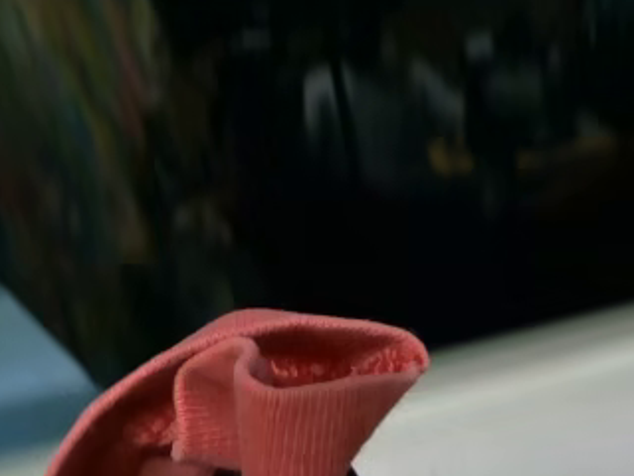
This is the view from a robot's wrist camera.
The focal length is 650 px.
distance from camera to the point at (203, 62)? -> I'd estimate 382 millimeters.
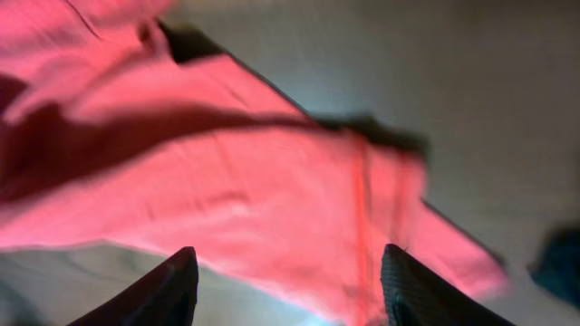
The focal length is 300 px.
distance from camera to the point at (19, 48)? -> I'd estimate 232 millimeters.
